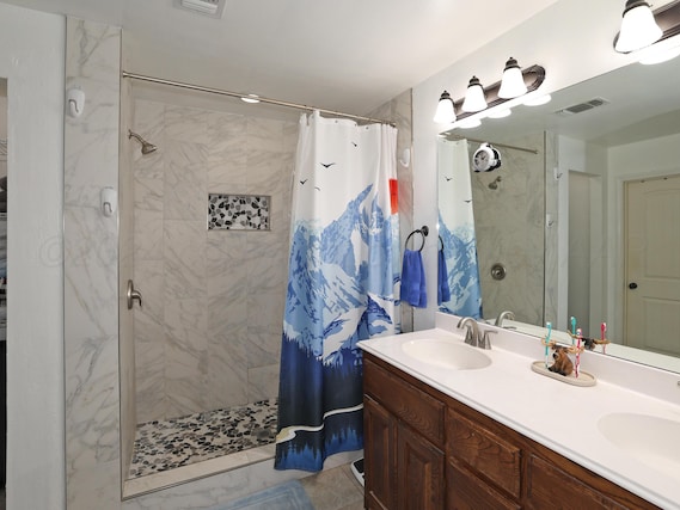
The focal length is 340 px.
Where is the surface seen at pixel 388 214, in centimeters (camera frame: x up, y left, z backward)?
(27, -32, -222)

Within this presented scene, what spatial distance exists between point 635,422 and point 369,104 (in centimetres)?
232

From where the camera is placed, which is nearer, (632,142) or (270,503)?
(632,142)

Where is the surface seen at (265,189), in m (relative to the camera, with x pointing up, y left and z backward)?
(0.56, 0.63, -2.90)

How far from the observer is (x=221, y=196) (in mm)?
2802

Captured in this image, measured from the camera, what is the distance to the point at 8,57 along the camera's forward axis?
1505mm

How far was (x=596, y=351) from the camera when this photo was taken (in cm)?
130

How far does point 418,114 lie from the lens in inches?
86.5

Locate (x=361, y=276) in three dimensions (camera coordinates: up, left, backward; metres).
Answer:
(-0.14, -0.14, -2.22)

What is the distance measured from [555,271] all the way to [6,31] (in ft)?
8.66

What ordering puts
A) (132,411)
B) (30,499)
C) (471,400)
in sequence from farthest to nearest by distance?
(132,411)
(30,499)
(471,400)

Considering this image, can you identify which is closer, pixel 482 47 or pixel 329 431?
pixel 482 47

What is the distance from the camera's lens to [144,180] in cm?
251

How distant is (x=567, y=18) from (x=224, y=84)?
1.90 metres

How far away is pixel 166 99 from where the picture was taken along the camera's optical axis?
8.12ft

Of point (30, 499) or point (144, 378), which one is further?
point (144, 378)

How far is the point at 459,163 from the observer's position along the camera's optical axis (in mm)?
1969

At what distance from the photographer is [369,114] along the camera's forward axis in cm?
269

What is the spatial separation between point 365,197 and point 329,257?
0.47 metres

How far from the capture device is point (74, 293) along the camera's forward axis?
1.60 metres

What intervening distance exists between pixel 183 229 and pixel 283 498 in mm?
1947

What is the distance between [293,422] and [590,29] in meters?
2.37

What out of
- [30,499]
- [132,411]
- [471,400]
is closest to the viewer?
[471,400]
